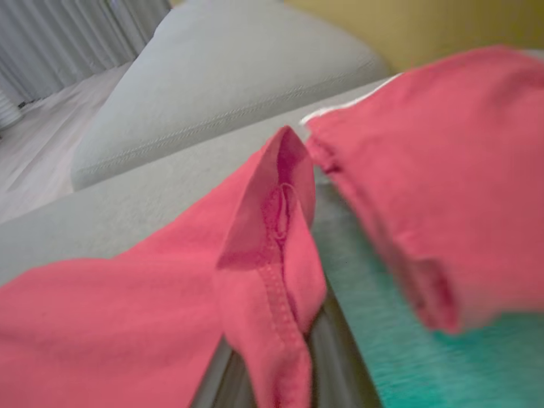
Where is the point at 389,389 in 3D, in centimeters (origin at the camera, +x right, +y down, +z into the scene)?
(3.9, 6.2, 8.6)

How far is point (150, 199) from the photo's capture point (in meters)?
0.218

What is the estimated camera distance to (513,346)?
0.277 feet

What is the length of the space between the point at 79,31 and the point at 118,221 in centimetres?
365.1

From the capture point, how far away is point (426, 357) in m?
0.090

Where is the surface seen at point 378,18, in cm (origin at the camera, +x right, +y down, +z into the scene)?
(17.5, -30.3, 46.6)

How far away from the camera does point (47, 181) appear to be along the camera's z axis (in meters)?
1.359

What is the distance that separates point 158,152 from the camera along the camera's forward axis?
43.0 cm

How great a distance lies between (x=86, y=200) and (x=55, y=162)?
1.588m

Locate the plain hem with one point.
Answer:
[278,294]

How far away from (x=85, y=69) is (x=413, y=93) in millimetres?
3829

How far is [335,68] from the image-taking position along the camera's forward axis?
0.424m

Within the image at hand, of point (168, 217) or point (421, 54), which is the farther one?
point (421, 54)

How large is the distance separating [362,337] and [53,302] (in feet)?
0.453

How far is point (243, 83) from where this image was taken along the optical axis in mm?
439

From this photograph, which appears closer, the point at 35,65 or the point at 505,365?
the point at 505,365

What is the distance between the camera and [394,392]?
85 mm

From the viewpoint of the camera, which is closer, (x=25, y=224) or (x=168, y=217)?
(x=168, y=217)
